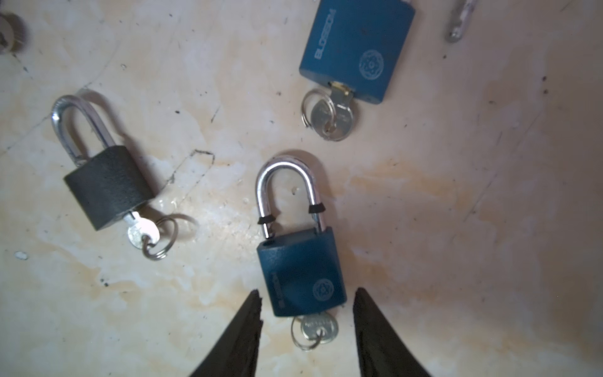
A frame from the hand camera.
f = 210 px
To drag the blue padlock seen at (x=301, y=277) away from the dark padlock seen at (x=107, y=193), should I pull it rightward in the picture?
yes
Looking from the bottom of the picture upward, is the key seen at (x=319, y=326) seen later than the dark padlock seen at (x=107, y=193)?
no
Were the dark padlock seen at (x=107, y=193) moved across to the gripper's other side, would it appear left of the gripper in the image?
no
